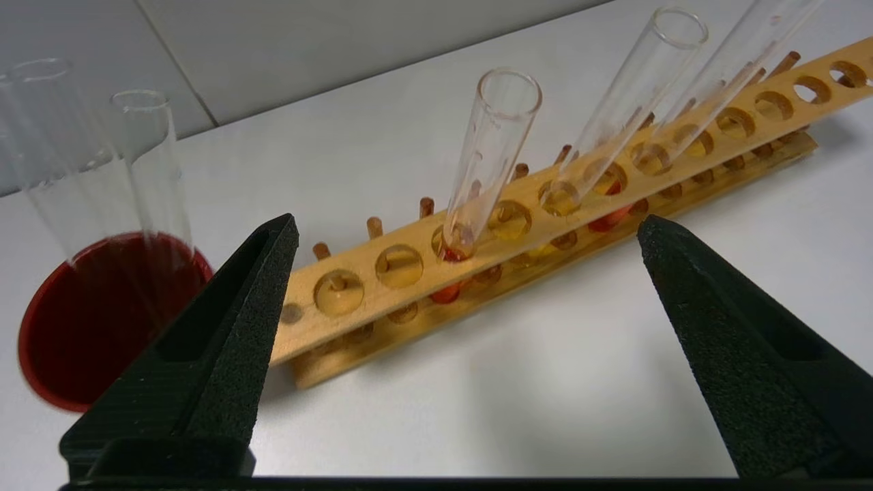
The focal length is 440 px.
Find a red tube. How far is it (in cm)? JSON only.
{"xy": [487, 161], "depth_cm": 14.1}
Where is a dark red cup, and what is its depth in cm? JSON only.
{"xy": [89, 321], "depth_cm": 21.5}
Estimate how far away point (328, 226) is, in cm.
31.4
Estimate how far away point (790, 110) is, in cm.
25.7
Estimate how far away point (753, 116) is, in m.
0.251
